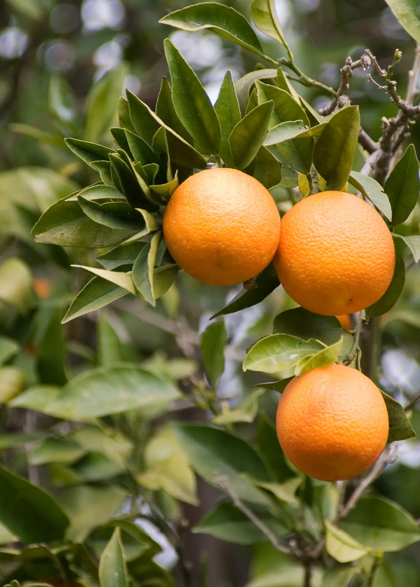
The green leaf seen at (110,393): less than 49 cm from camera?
nope
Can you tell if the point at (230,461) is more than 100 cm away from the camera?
nope
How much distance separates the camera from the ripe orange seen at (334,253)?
54.3 cm
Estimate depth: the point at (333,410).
53.9 cm
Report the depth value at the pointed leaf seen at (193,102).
57.5 cm
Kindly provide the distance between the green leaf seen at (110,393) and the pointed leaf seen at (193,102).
29.5 cm
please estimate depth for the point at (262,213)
54.6 cm
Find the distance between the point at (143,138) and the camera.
58.2 cm
